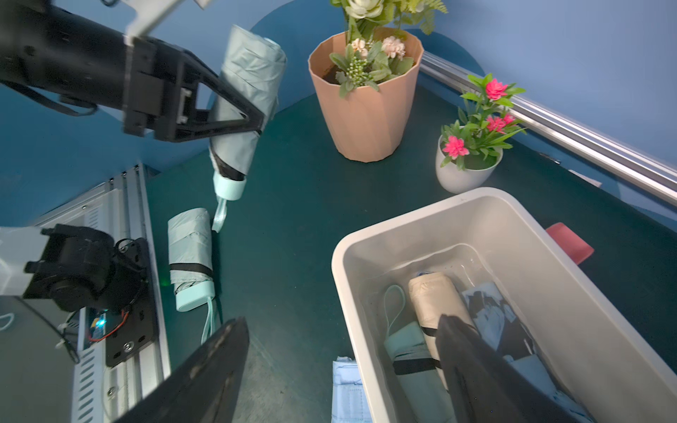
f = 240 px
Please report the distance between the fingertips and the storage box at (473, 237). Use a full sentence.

The Euclidean distance from the gripper fingertips to the storage box is 29.8 centimetres.

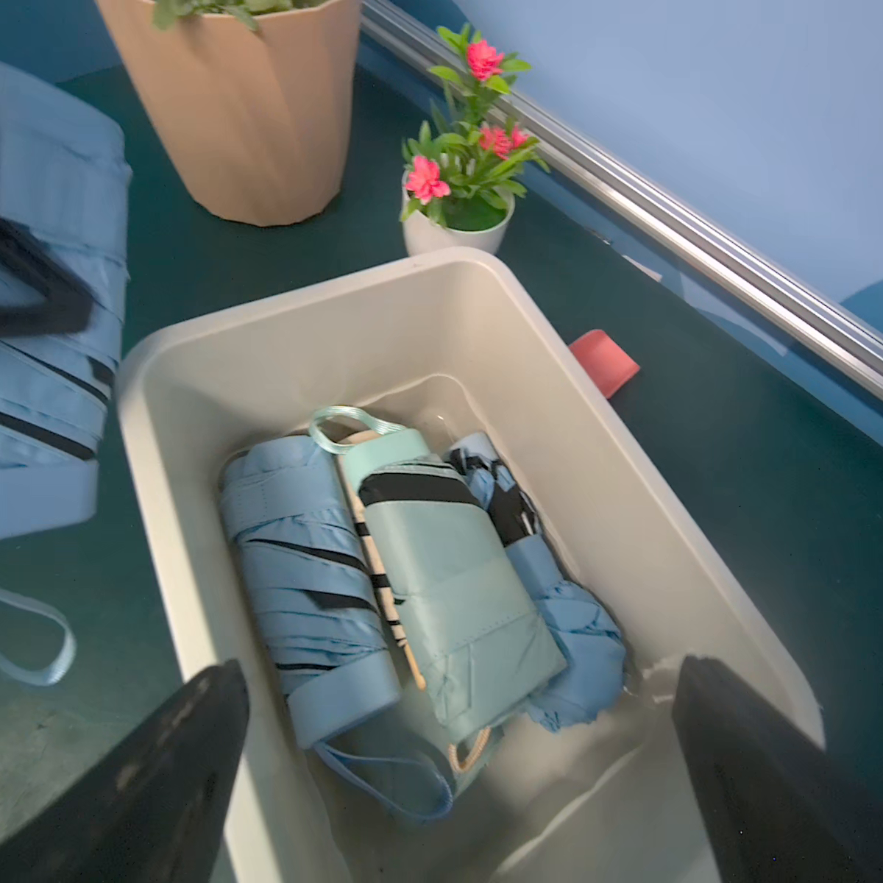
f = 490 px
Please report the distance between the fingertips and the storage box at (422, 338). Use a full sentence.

The Euclidean distance from the gripper fingertips to the storage box is 27.1 centimetres.

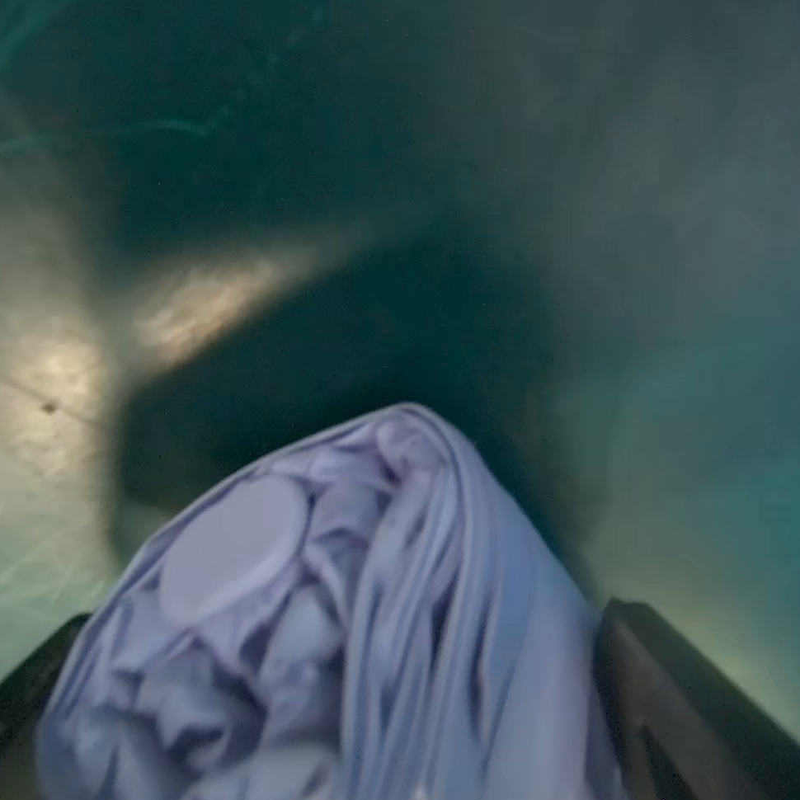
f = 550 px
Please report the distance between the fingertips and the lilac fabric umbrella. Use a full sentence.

The Euclidean distance from the gripper fingertips to the lilac fabric umbrella is 2.7 centimetres.

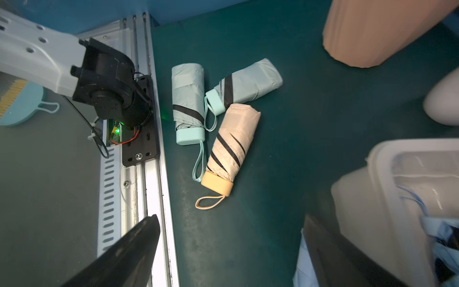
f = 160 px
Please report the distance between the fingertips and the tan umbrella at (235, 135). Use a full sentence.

The Euclidean distance from the gripper fingertips to the tan umbrella at (235, 135) is 19.8 centimetres.

